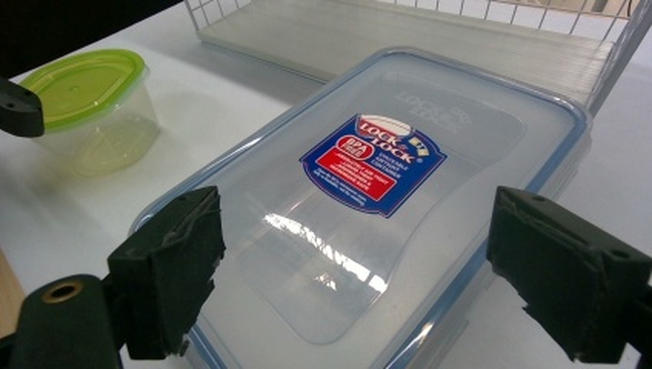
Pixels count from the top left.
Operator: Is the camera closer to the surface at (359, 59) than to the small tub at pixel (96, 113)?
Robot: nope
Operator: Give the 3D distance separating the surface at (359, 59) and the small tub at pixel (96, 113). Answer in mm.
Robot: 218 millimeters
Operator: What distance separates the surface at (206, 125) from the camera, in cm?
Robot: 30.0 centimeters
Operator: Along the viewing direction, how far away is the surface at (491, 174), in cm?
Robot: 22.1 centimeters
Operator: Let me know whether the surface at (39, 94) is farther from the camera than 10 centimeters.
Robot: yep
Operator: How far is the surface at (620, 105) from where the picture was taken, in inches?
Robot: 10.1 inches
